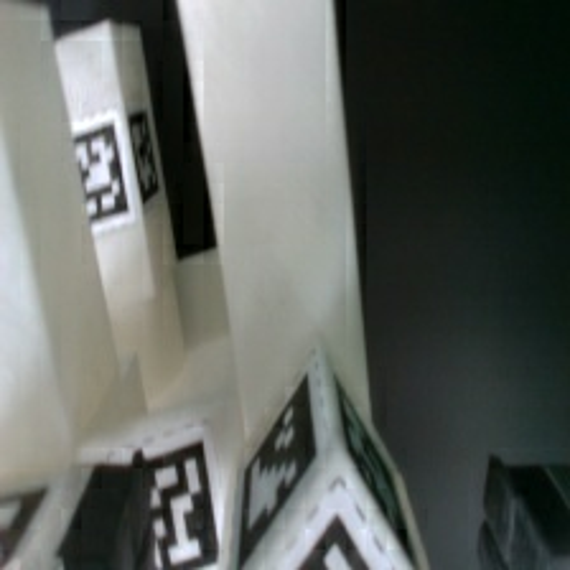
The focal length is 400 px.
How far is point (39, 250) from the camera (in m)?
0.086
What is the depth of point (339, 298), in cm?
8.8
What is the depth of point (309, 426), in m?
0.073
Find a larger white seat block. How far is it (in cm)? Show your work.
Pixel: (265, 82)
Opposite edges: (215, 214), (348, 194)
Size in the image = √((348 - 215)² + (214 - 194)²) = 134 px
Real size ≈ 2.8 cm
Depth = focal length × real size / size in the image = 400 × 2.8 / 134 = 8.4 cm
